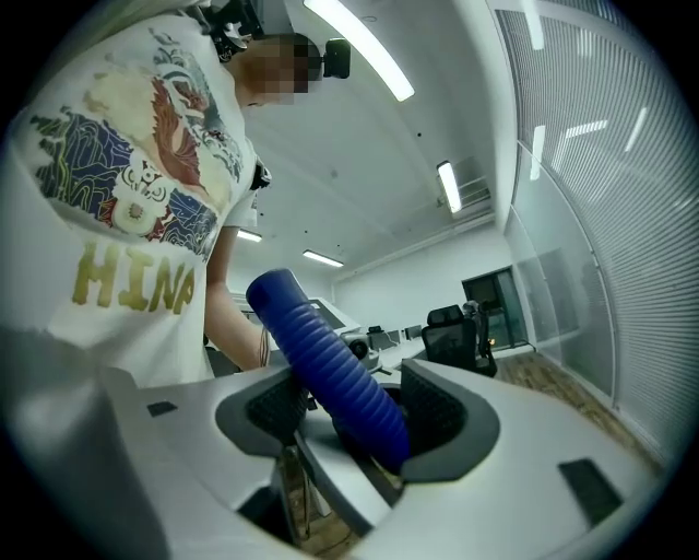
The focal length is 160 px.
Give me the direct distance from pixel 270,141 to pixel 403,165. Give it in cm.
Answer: 239.9
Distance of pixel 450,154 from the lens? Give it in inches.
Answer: 94.0
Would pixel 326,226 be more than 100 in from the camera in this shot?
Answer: yes
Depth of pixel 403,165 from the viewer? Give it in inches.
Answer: 106.4
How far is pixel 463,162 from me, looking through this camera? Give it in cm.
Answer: 249.4
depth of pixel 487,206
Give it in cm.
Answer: 304.9
